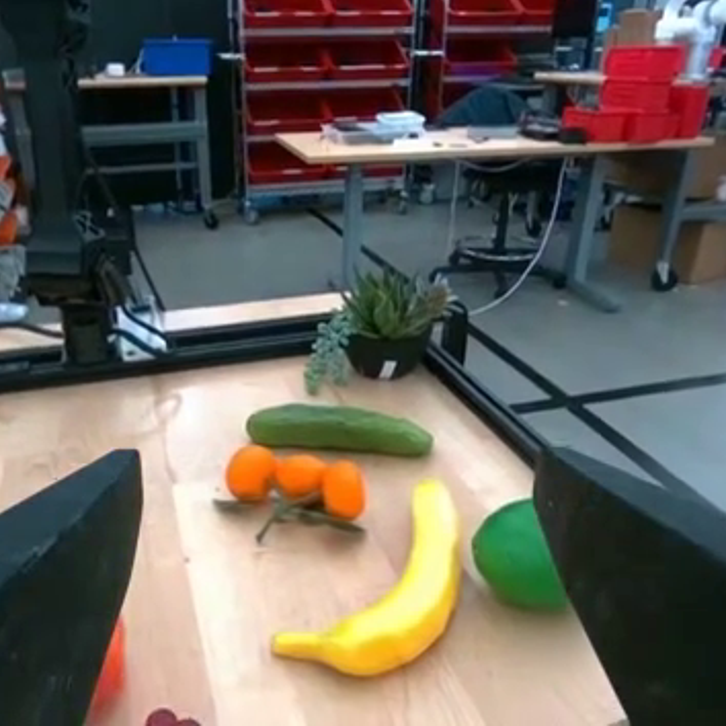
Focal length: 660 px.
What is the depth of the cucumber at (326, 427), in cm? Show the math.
True span ~ 15.9 cm
Opposite edges: (249, 422), (429, 435)
Span in the image = sqrt((429 - 249)**2 + (435 - 422)**2) = 180 px
Depth = focal length * true span / span in the image = 660 * 15.9 / 180 = 58.3 cm
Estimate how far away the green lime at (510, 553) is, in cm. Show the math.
True span ~ 6.1 cm
Opposite edges: (495, 511), (530, 607)
Span in the image = sqrt((530 - 495)**2 + (607 - 511)**2) = 102 px
Depth = focal length * true span / span in the image = 660 * 6.1 / 102 = 39.5 cm
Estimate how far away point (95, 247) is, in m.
0.66
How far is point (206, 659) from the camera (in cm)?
39.8
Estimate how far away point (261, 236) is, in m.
4.18
